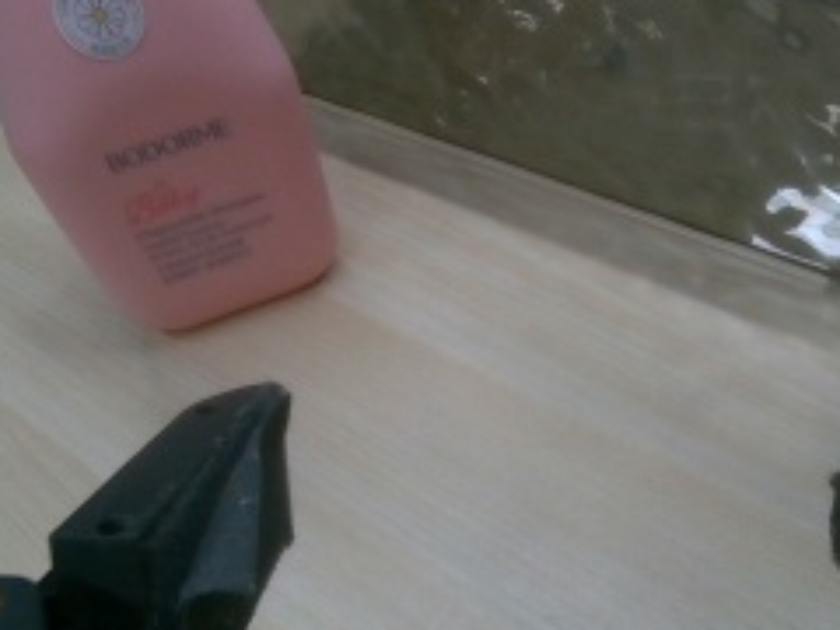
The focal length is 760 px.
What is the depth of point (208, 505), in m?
0.07
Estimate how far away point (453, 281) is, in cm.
23.1
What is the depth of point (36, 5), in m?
0.16
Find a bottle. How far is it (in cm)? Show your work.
Position in the image: (141, 68)
Edge pixels: (17, 157), (295, 87)
Size in pixels = sqrt((295 - 17)**2 + (157 - 87)**2) = 287 px
Physical size ~ 6.7 cm
Depth = focal length * physical size / size in pixels = 760 * 6.7 / 287 = 17.7 cm
